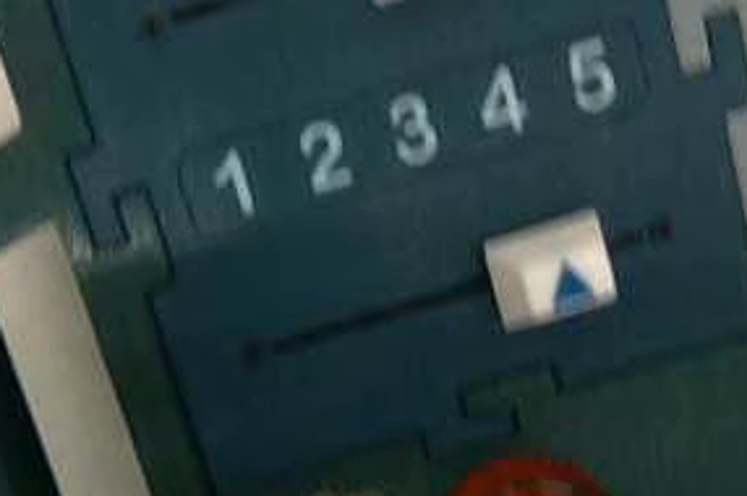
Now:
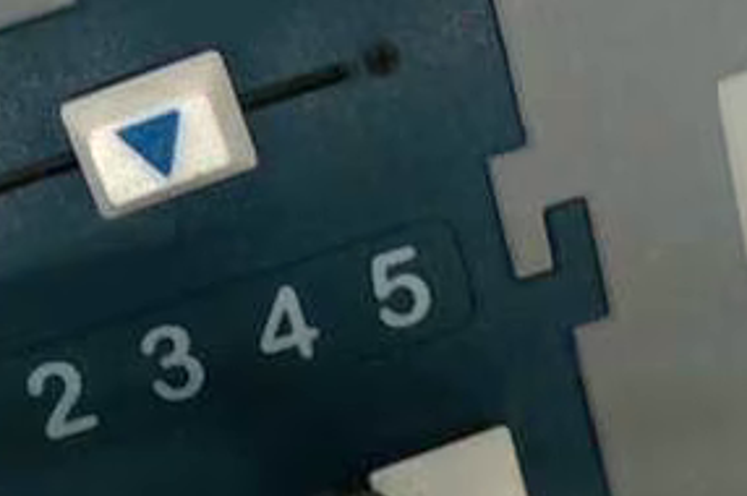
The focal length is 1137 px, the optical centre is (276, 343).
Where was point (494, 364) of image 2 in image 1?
[666, 141]
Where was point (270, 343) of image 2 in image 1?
[489, 115]
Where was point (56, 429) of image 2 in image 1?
[319, 183]
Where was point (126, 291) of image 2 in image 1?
[380, 69]
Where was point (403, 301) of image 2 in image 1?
[594, 86]
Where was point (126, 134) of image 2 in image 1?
out of view
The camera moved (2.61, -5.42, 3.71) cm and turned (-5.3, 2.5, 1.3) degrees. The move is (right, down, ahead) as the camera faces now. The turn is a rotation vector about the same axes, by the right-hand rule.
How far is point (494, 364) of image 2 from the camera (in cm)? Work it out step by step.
Same point in image 1: (666, 141)
Lens distortion: small
Without the rotation = (666, 141) rotated by (5.3, -2.5, -1.3) degrees = (613, 26)
Parallax in y = 26 - 364 = -338 px
Pixels from centre = 26 - 343 = -317 px
Depth = (focal length · move down - pixels from centre · move ahead) / parallax = (1137 · (-5.42) - (-317) · 3.71) / (-338) = (-6162.54 - (-1176.07)) / (-338) = -4986.47 / (-338) = 14.8 cm
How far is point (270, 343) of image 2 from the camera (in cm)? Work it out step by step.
Same point in image 1: (489, 115)
Lens distortion: small
Without the rotation = (489, 115) rotated by (5.3, -2.5, -1.3) degrees = (436, 1)
Parallax in y = 1 - 343 = -342 px
Pixels from centre = 1 - 343 = -342 px
Depth = (focal length · move down - pixels from centre · move ahead) / parallax = (1137 · (-5.42) - (-342) · 3.71) / (-342) = (-6162.54 - (-1268.82)) / (-342) = -4893.72 / (-342) = 14.3 cm
